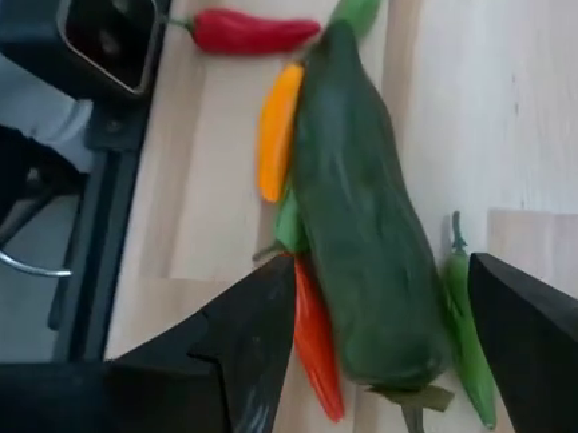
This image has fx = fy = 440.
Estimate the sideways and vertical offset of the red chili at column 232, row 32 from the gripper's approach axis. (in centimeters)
left: 5.7 cm and up: 5.8 cm
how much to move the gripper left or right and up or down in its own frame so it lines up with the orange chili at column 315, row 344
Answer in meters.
left: 0.021 m and down: 0.042 m
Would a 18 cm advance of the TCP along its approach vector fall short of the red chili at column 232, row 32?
no
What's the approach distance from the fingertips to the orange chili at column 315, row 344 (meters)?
0.025 m
